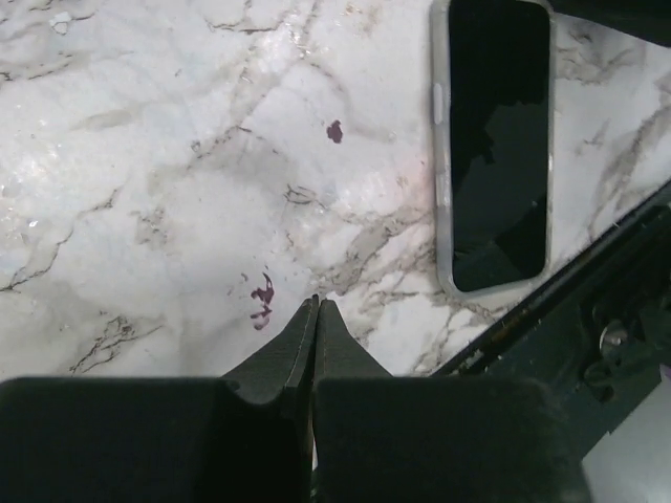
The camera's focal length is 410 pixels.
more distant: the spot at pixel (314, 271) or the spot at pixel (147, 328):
The spot at pixel (314, 271).
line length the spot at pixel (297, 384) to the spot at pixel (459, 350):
18.0 centimetres.
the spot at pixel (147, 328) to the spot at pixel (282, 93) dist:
11.1 centimetres.
